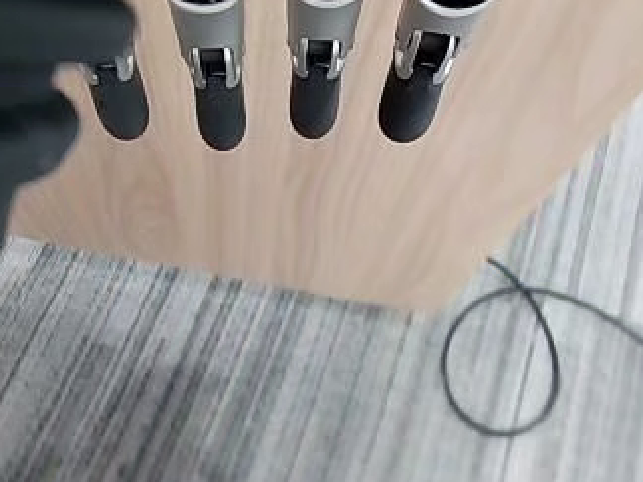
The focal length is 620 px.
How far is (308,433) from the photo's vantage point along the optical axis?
566 millimetres

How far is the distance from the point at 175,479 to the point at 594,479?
1.213 feet

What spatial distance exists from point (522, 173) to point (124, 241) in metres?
0.316

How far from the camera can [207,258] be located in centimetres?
53.4

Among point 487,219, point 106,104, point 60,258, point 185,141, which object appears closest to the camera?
point 106,104

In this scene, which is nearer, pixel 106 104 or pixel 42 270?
pixel 106 104

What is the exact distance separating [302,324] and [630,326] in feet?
1.044

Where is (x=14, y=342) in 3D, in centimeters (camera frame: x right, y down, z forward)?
(-28.7, 9.5, 54.3)

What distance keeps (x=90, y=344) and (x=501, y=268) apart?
16.29 inches

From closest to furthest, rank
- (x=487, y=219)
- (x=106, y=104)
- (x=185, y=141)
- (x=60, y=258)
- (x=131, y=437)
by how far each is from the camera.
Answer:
1. (x=106, y=104)
2. (x=185, y=141)
3. (x=487, y=219)
4. (x=131, y=437)
5. (x=60, y=258)

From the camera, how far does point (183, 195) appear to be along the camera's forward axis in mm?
447

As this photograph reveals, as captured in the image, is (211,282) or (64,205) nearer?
(64,205)

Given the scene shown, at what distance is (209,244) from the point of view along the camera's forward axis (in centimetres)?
50.9

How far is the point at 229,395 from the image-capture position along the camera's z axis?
1.848 feet

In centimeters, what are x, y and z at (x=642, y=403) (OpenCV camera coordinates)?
(28.9, 15.2, 64.6)

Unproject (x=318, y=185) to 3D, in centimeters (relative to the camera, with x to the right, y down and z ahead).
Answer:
(-0.3, -3.6, 41.4)

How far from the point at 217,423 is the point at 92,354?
13.4cm

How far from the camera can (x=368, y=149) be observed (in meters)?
0.376

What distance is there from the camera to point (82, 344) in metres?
0.554

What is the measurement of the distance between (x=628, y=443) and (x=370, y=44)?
0.493 metres

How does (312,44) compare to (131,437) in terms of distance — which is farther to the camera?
(131,437)

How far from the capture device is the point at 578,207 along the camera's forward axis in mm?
729

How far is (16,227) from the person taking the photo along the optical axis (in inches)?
20.74
